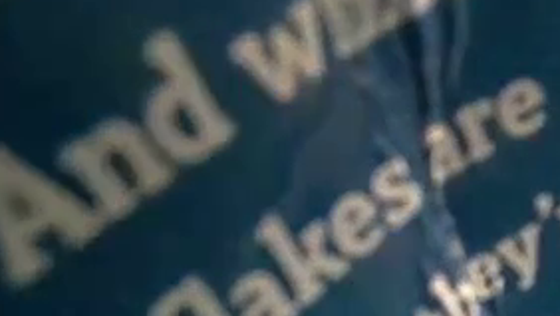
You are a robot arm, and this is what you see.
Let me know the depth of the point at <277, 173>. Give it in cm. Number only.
4.6
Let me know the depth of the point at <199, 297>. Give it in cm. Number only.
4.5
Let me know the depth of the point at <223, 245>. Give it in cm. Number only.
4.5
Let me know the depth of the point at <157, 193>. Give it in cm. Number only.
4.4
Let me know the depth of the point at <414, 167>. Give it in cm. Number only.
4.9
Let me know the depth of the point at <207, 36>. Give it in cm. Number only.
4.4
